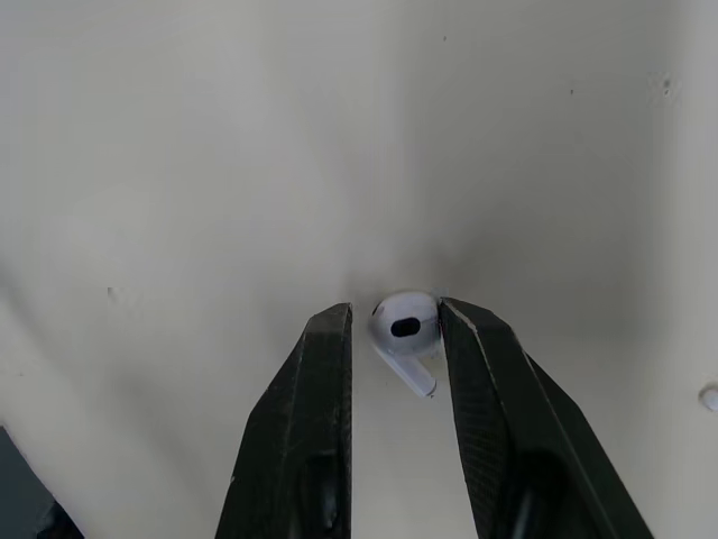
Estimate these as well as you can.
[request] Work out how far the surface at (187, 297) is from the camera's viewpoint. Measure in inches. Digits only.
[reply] 4.2
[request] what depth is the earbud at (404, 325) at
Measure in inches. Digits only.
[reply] 4.0
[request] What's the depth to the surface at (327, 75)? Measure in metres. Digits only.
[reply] 0.082
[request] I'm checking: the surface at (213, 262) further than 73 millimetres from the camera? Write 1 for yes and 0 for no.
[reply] 1
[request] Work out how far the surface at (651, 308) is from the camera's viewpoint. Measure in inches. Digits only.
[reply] 4.0
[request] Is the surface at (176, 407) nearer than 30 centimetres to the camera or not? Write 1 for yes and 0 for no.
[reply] 1
